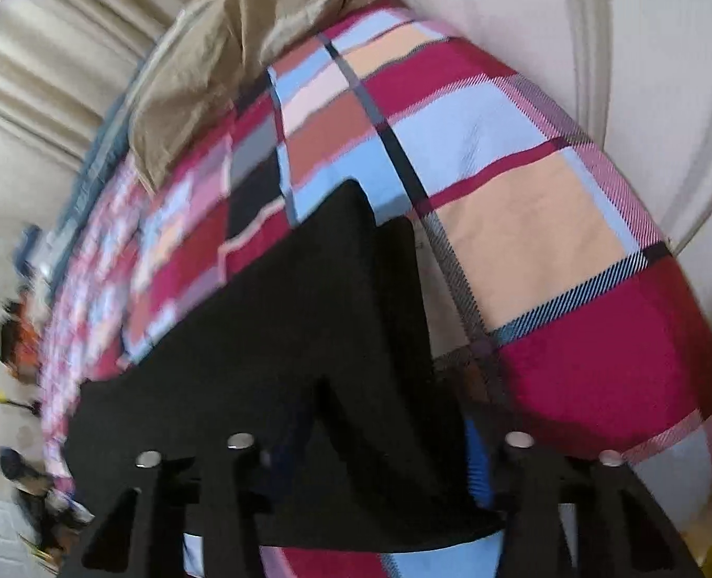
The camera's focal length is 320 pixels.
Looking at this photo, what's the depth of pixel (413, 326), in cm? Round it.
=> 12 cm
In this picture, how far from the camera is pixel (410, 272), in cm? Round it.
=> 13 cm
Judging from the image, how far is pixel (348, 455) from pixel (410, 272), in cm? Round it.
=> 8 cm
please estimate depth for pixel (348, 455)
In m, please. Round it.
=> 0.11 m
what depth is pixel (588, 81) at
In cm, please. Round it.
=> 9 cm
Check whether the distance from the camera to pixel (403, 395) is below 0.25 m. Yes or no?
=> yes
